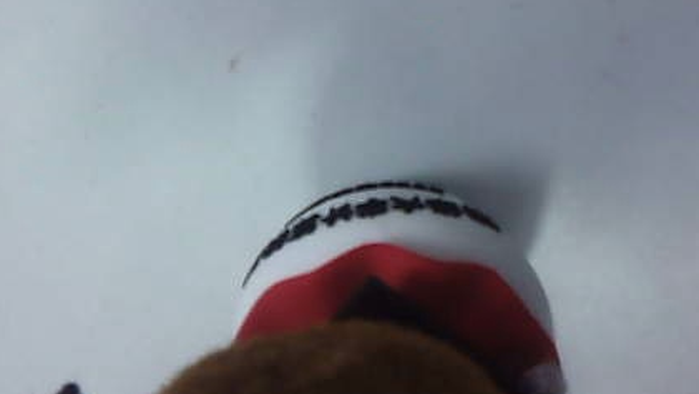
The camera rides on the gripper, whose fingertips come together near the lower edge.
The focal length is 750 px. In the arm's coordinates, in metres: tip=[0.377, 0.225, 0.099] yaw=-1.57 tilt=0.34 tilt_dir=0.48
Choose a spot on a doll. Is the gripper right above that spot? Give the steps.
Doll: pixel (397, 268)
Going straight down, the gripper lands at: (335, 317)
Gap right in the image: about 0.009 m
Gap up in the image: about 0.005 m
Image right, in the arm's axes = (cos(yaw), sin(yaw)) = (cos(-1.57), sin(-1.57)) = (0.001, -1.000)
Image up, in the arm's axes = (-sin(yaw), cos(yaw)) = (1.000, 0.001)
Move = gap right * image right + gap up * image up = 0.009 * (0.001, -1.000) + 0.005 * (1.000, 0.001) = (0.005, -0.009) m
New position = tip + move = (0.377, 0.225) + (0.005, -0.009) = (0.382, 0.216) m
Distance to move = sqrt(0.005^2 + (-0.009)^2) = 0.010 m
Lined up (within 0.02 m)? 0.010 < 0.02, so yes
